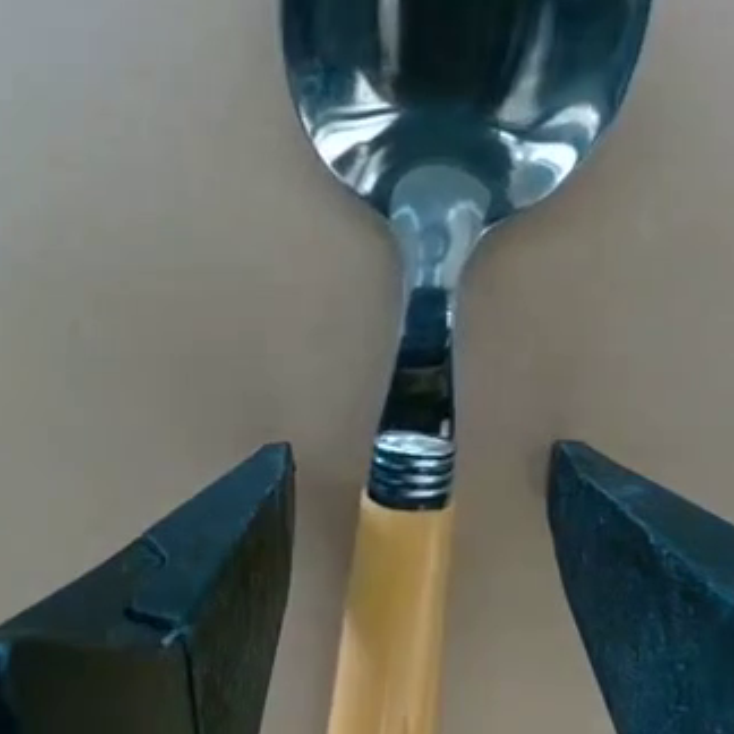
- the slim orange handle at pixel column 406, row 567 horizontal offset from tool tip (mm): 5 to the left
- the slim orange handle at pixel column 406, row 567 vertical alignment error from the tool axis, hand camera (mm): 9 down
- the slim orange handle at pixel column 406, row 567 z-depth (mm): 106
